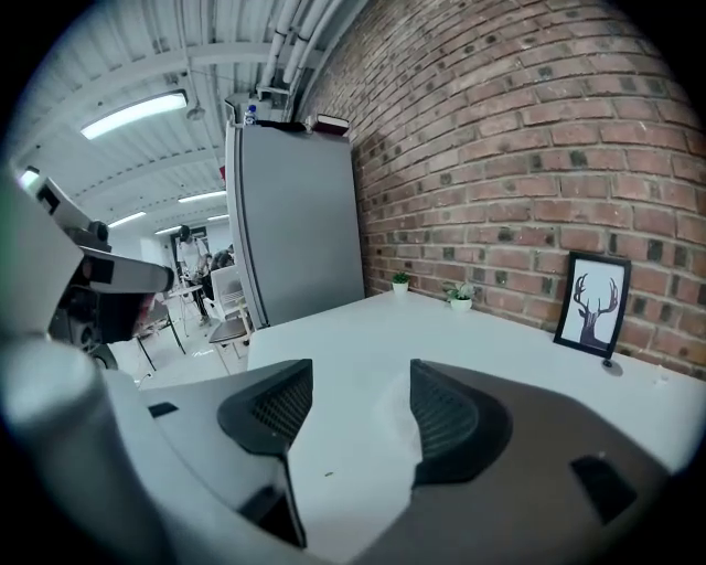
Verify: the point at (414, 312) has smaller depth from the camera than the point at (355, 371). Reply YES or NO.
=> NO
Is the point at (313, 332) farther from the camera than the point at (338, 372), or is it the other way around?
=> the point at (313, 332)
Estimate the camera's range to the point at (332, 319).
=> 52.6 centimeters
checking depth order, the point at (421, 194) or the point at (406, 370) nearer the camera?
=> the point at (406, 370)
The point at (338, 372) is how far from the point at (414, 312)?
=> 30.7 centimeters
